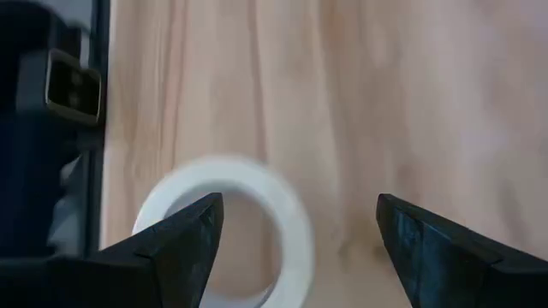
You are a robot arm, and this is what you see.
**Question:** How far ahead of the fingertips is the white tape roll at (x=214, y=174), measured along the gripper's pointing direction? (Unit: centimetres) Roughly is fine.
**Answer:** Roughly 6 centimetres.

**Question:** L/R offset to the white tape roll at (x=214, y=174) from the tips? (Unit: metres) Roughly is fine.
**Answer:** Left: 0.05 metres.

